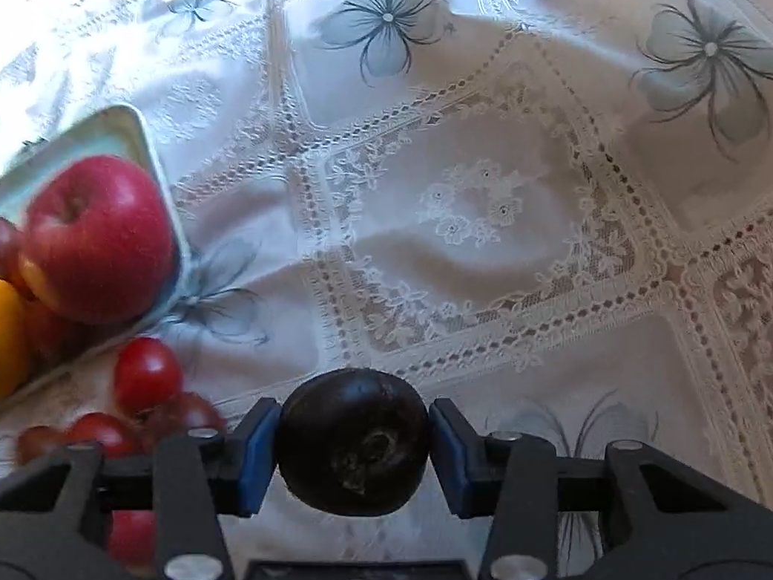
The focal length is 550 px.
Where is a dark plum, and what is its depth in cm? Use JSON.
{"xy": [354, 452], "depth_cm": 11.9}
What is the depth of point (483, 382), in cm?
20.0
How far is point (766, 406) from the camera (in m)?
0.152
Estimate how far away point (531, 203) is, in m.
0.219
